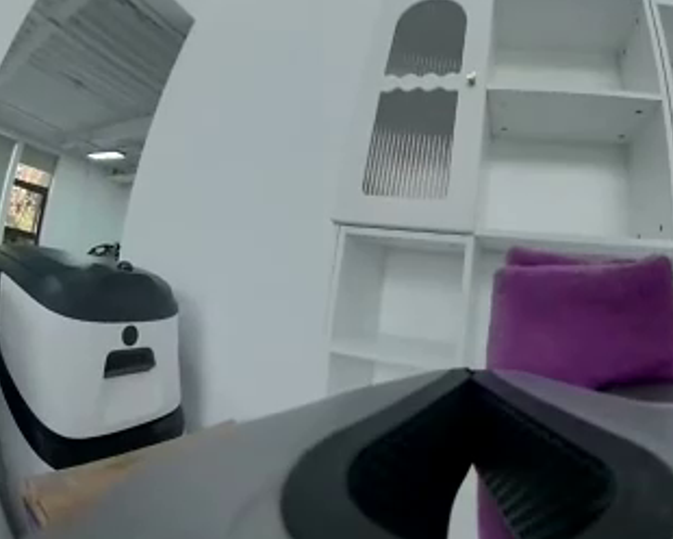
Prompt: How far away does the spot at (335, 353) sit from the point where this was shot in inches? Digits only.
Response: 28.2

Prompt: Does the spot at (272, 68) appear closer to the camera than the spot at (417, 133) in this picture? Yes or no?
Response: no

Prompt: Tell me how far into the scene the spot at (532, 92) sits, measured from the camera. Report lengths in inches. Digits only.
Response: 20.2

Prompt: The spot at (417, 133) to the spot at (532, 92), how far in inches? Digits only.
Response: 10.3

